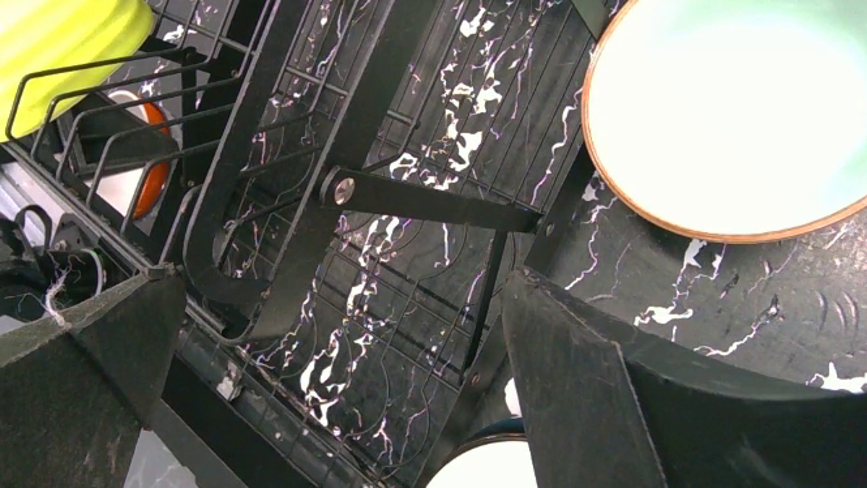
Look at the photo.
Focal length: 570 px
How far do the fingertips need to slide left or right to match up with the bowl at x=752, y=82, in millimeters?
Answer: right by 159 millimeters
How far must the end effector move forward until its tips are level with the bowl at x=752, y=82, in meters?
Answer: roughly 0.094 meters
